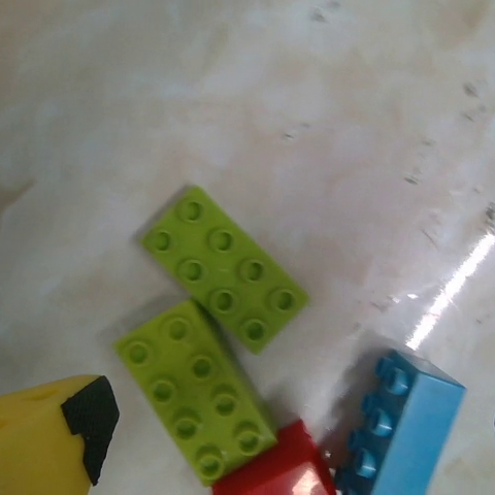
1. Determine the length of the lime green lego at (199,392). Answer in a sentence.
The longest measurement of the lime green lego at (199,392) is around 63 mm.
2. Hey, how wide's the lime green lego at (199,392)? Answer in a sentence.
The lime green lego at (199,392) measures 33 mm across.
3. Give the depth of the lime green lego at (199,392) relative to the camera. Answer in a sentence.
From the viewpoint of this photo, the lime green lego at (199,392) is 148 mm away.
